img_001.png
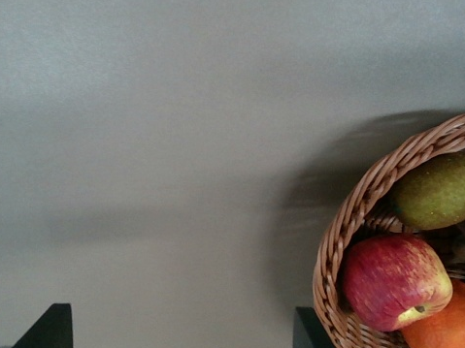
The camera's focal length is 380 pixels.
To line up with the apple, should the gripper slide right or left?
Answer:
right
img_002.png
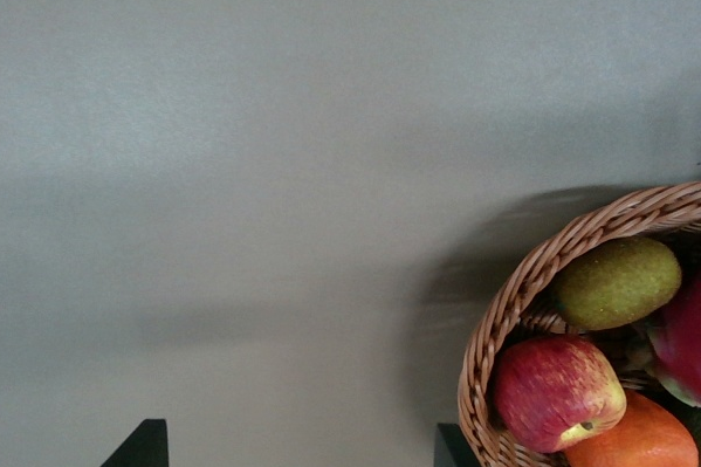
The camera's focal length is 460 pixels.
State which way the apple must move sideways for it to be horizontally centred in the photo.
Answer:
left
